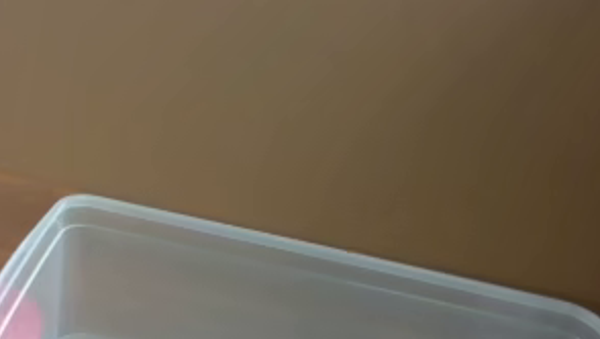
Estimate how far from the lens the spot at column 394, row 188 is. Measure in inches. 24.6 inches
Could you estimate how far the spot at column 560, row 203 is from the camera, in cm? 64.6 centimetres
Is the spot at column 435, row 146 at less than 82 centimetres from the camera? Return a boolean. true
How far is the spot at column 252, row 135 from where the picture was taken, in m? 0.594 metres
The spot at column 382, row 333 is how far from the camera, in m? 0.387 metres
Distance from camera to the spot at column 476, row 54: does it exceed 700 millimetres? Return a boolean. false
